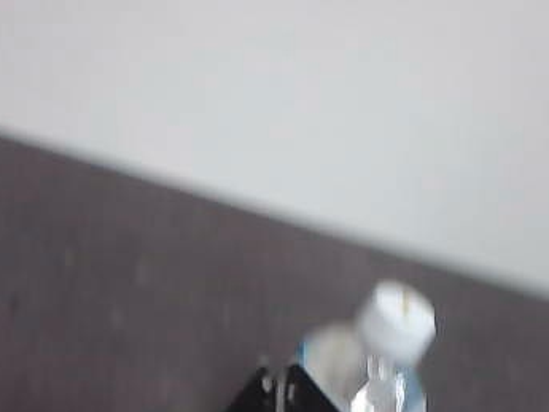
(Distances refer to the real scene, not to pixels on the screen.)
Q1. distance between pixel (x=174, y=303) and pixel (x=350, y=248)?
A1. approximately 11.0 inches

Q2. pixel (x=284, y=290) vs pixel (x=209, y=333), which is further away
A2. pixel (x=284, y=290)

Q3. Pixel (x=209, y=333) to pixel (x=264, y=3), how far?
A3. approximately 12.5 inches

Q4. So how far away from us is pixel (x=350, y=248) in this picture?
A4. approximately 32.5 inches

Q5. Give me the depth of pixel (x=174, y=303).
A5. approximately 23.9 inches

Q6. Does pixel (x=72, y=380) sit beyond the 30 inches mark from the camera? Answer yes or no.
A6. no

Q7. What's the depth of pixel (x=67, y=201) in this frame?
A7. approximately 26.8 inches

